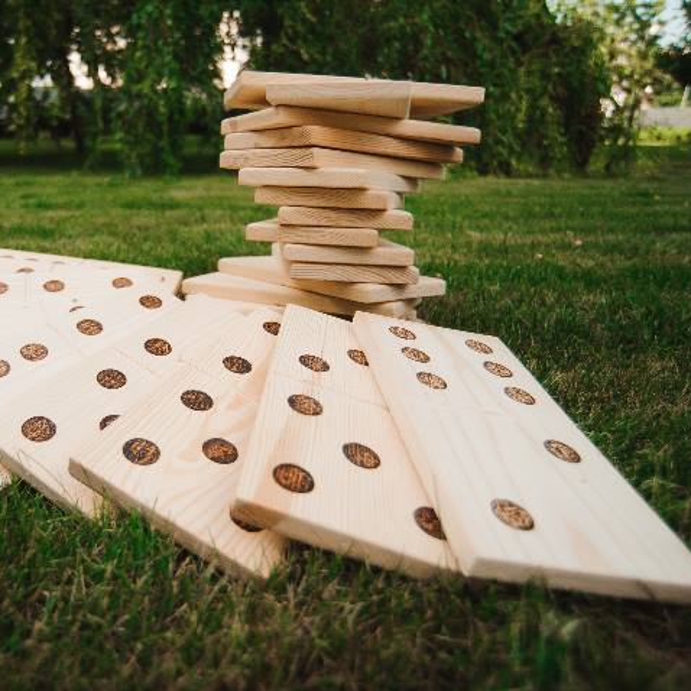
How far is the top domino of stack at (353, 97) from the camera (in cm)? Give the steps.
Edges: (228, 89), (482, 102)
Physical size ≈ 26.1 cm
Size in pixels = √((482 - 228)² + (102 - 89)²) = 254 px
Focal length ≈ 660 px
Distance = focal length · physical size / size in pixels = 660 · 26.1 / 254 = 67.8 cm
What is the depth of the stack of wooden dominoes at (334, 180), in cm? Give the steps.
Edges: (224, 101), (480, 141)
Physical size ≈ 28.5 cm
Size in pixels = √((480 - 224)² + (141 - 101)²) = 259 px
Distance = focal length · physical size / size in pixels = 660 · 28.5 / 259 = 72.6 cm
